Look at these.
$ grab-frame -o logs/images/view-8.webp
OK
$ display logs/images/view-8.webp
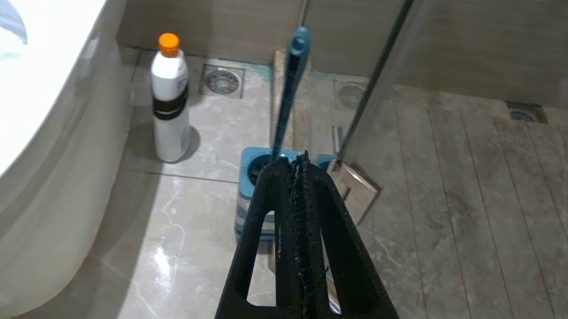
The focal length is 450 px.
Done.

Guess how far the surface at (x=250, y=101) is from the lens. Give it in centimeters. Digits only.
95.7
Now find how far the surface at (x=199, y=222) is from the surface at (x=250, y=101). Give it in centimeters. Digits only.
30.4
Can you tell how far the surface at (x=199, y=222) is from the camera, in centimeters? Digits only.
77.2
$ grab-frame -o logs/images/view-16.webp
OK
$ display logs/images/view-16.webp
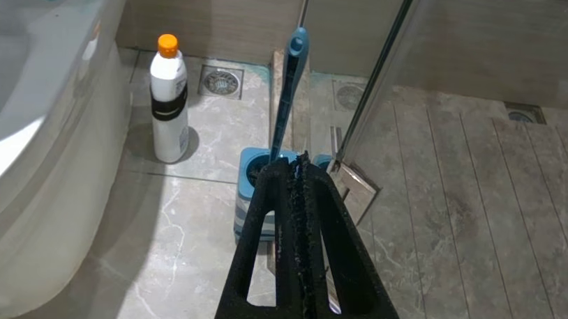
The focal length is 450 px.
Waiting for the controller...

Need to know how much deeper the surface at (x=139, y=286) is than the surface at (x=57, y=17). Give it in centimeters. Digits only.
22.0
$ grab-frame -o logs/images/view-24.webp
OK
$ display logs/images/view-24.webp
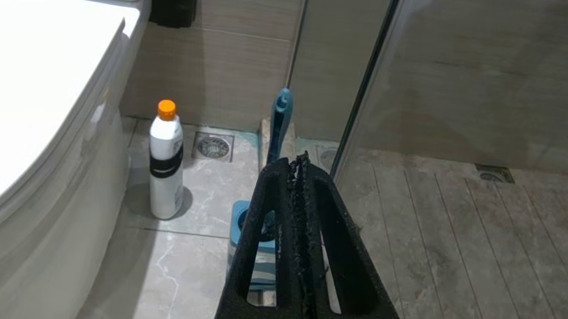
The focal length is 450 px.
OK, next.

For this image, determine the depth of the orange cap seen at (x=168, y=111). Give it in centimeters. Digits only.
73.2
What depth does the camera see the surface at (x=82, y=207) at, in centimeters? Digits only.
66.5
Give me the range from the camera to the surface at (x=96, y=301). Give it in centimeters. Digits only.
71.4
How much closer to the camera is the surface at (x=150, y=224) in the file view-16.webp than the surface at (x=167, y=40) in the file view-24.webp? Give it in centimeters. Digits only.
20.8
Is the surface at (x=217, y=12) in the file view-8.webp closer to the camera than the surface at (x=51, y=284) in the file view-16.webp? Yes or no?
no
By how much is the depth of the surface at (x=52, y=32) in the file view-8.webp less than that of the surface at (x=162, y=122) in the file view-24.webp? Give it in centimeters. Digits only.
28.0
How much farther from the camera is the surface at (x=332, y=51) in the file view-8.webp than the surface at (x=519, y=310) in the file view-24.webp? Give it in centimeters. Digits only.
16.1
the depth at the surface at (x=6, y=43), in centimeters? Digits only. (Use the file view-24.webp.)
55.1
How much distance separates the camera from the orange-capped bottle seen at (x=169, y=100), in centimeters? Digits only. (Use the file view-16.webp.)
69.0
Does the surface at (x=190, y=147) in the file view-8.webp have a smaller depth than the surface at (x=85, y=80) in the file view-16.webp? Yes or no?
no
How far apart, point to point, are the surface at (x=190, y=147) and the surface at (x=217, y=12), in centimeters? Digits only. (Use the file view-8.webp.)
29.6
